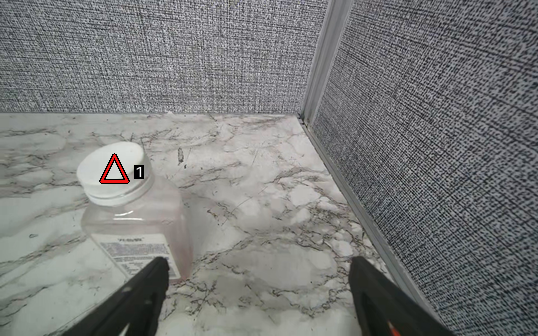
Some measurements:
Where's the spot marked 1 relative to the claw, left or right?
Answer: left
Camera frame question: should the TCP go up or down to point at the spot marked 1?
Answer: up
